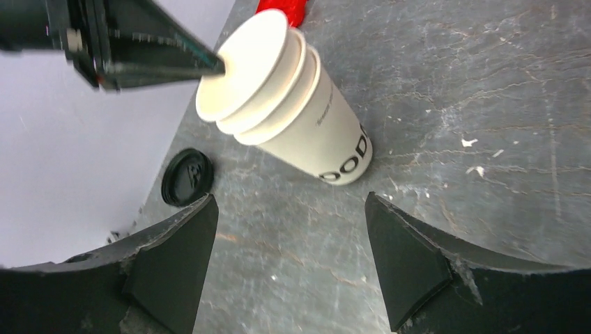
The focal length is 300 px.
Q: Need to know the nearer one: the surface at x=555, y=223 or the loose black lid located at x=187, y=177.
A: the surface at x=555, y=223
